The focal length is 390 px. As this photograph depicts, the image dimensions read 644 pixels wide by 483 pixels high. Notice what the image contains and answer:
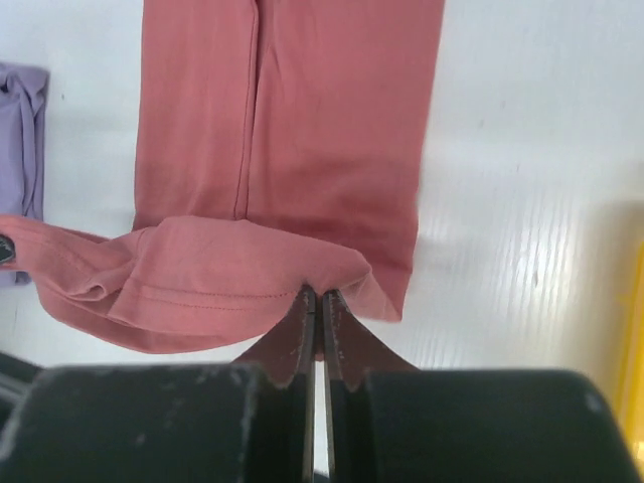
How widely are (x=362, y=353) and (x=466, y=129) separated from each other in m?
0.225

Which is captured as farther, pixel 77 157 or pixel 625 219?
pixel 77 157

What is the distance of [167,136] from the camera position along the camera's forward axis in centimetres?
34.0

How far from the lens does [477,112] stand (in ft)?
0.854

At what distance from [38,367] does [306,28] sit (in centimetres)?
40.9

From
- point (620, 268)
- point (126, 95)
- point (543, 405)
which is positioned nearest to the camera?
point (543, 405)

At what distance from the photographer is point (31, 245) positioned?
0.216m

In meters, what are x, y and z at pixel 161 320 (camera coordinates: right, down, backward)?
(-0.074, 0.039, -0.184)

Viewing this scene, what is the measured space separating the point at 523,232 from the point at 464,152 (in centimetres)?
6.6

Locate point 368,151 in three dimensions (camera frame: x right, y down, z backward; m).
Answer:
(0.037, -0.063, -0.283)

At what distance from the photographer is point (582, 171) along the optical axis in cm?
23.9

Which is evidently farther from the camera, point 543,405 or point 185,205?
point 185,205

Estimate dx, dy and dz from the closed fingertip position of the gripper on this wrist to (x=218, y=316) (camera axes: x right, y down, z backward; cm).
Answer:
(-4.4, 1.8, -2.8)

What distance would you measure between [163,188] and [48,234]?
13.1 centimetres

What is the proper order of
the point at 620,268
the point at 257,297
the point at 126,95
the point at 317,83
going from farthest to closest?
the point at 126,95
the point at 317,83
the point at 620,268
the point at 257,297

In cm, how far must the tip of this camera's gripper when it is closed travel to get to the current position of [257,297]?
3.5

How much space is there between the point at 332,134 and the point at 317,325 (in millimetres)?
213

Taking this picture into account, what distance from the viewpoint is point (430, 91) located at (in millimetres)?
270

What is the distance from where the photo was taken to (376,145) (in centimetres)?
28.1

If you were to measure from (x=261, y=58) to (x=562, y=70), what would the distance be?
0.214m

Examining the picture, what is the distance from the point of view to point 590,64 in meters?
0.240

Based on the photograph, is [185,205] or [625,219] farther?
[185,205]

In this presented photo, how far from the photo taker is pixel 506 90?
25.5 centimetres

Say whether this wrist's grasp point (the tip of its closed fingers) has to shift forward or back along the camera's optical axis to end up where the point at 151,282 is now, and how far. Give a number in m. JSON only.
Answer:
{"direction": "forward", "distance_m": 0.040}

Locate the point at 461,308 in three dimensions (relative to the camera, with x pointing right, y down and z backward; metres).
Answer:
(0.097, 0.047, -0.260)

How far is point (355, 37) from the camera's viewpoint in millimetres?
286

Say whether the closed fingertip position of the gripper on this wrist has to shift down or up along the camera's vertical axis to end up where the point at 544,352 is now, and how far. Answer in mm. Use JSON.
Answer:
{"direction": "down", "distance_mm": 55}
